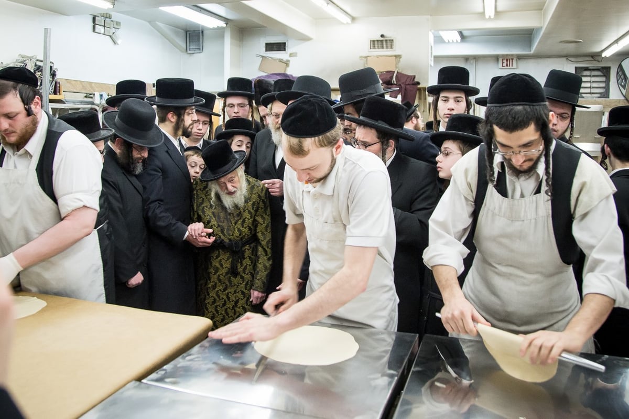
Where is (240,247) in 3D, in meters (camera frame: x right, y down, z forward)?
(-0.40, 0.21, 2.79)

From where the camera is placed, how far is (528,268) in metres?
1.67

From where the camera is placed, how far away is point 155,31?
9898mm

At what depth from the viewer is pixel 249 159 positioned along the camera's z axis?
3371 millimetres

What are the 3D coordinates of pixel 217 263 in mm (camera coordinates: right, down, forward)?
(-526, 292, 2799)

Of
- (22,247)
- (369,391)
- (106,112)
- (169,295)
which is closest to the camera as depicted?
(369,391)

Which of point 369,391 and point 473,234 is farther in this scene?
point 473,234

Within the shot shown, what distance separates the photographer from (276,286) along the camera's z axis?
9.87 ft

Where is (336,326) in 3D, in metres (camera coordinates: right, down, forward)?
(0.08, 0.39, 1.74)

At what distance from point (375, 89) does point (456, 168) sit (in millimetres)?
1426

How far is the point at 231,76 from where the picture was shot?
10.0 metres

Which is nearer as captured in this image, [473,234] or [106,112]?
[473,234]

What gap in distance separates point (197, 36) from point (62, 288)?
31.1 ft

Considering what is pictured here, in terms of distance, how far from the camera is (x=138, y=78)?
9.44 m

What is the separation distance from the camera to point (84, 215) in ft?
6.33

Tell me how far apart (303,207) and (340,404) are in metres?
0.86

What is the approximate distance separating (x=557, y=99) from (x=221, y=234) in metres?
1.91

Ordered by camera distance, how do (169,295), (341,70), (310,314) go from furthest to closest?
(341,70), (169,295), (310,314)

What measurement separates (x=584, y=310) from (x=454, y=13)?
855 centimetres

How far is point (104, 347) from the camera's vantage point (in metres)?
1.52

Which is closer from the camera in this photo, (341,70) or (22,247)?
(22,247)

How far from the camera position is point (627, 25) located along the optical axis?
8.31 meters

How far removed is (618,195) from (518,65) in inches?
438
